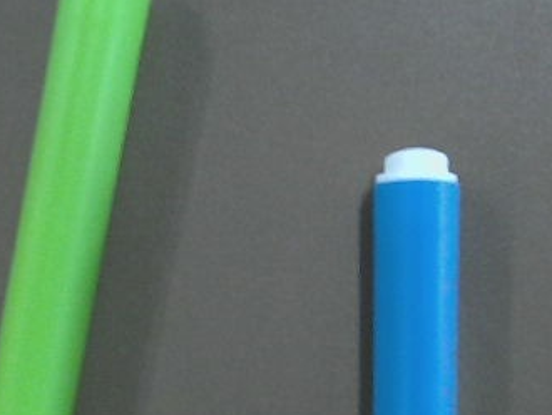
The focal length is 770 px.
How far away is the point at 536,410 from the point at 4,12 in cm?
12.9

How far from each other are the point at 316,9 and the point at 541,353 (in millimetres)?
80

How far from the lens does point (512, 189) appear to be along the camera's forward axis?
14.9 cm

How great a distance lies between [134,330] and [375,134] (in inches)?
2.38

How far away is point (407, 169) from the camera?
5.54 inches

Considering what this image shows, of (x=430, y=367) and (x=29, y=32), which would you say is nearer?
(x=430, y=367)

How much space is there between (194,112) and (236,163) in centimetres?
1.3

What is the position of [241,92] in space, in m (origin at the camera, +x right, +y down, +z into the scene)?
(-0.007, -0.022, 0.153)

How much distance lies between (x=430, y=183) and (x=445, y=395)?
0.126ft

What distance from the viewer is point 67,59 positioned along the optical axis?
14.1 centimetres

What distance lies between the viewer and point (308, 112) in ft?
0.499

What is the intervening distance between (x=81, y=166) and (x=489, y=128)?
0.077 m

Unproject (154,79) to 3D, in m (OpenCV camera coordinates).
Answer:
(-0.023, -0.025, 0.154)

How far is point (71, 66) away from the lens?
0.461ft

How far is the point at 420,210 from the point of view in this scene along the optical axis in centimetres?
13.7

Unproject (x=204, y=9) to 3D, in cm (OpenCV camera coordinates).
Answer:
(-1.4, -3.8, 15.5)

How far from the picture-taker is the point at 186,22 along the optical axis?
0.155 m

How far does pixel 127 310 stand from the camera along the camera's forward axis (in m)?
0.151

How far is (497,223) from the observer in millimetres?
149
